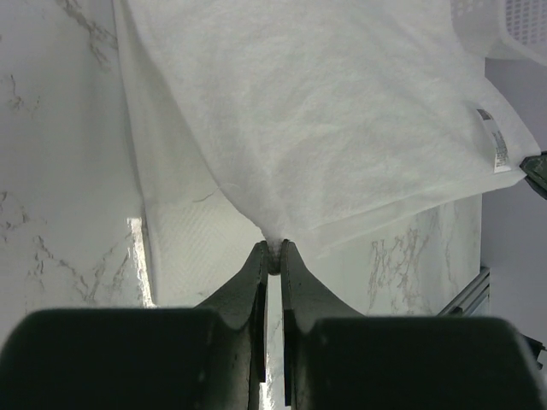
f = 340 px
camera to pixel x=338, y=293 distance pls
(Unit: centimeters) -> Its depth is about 40.2 cm.
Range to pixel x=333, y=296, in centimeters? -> Approximately 8.3 cm.
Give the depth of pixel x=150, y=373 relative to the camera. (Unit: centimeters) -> Approximately 3.0 cm.
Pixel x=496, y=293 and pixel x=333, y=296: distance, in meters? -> My estimate is 0.935 m.
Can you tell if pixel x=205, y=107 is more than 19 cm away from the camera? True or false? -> true
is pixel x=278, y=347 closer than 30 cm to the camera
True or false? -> true
